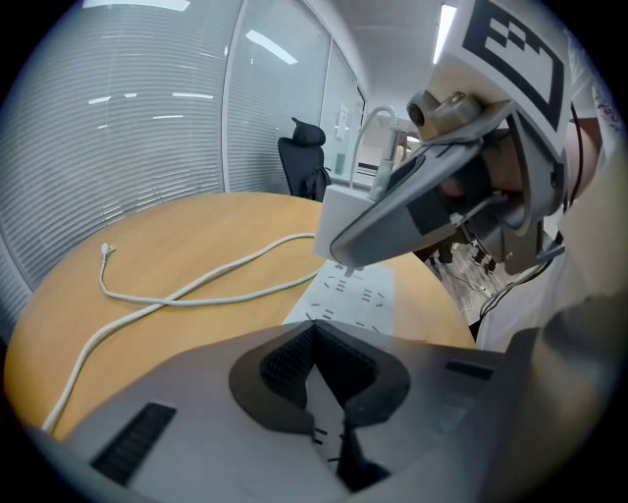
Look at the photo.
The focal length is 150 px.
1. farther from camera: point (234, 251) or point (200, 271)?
point (234, 251)
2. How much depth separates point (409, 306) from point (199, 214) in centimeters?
18.3
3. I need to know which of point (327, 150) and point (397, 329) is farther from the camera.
point (327, 150)
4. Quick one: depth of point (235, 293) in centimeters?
15.0
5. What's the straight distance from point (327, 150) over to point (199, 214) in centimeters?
170.2
